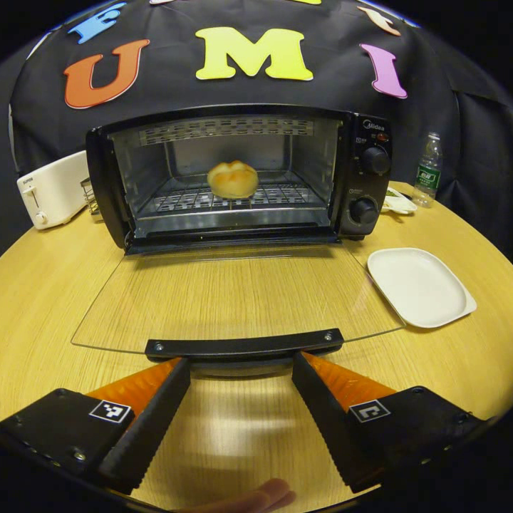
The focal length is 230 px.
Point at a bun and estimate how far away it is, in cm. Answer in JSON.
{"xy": [233, 179], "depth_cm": 27.4}
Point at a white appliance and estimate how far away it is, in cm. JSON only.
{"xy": [65, 204], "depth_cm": 37.3}
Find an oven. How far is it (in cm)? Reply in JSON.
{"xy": [315, 152], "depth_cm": 27.5}
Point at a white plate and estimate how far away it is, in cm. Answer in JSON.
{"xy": [426, 293], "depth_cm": 21.1}
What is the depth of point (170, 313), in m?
0.216
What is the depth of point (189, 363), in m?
0.141
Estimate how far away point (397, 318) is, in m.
0.193
